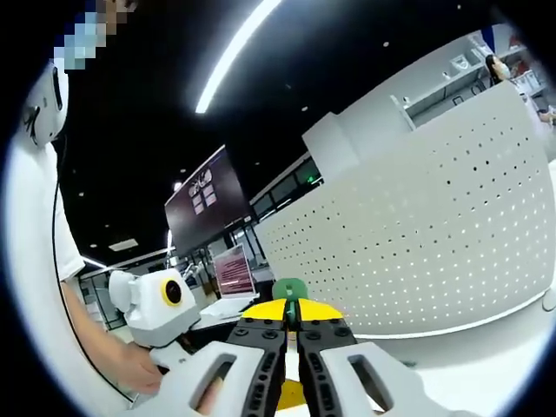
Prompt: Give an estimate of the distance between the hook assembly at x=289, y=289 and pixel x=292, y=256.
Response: ~34.2 cm

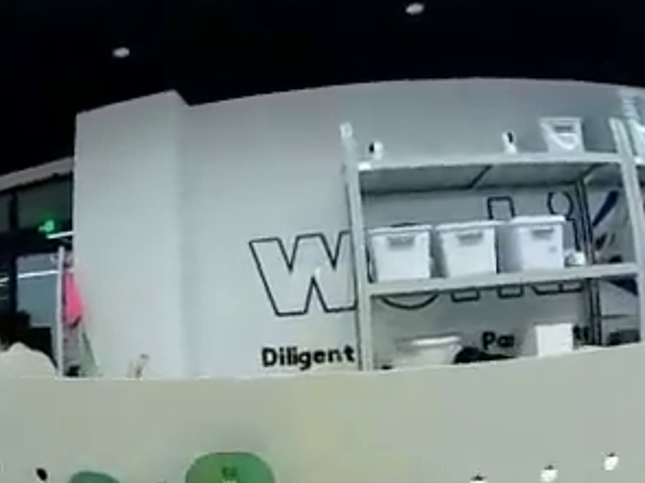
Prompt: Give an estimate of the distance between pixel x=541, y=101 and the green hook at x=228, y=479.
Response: ~328.6 cm

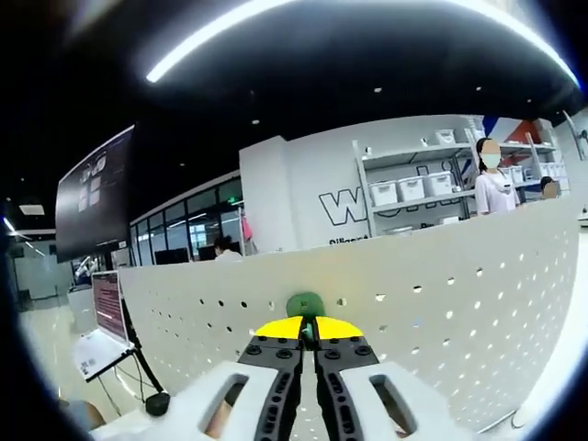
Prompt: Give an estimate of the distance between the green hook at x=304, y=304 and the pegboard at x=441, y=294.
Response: ~9.4 cm

